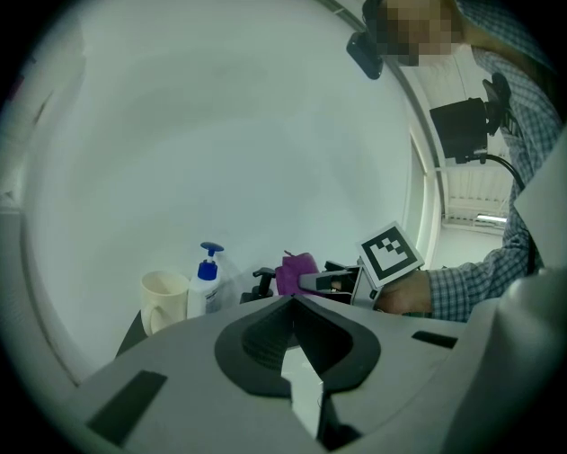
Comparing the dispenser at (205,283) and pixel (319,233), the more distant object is pixel (319,233).
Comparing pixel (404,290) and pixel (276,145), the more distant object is pixel (276,145).
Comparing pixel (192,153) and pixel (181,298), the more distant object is pixel (192,153).
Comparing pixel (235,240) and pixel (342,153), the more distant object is pixel (342,153).
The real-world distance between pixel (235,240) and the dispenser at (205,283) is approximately 0.105 meters.
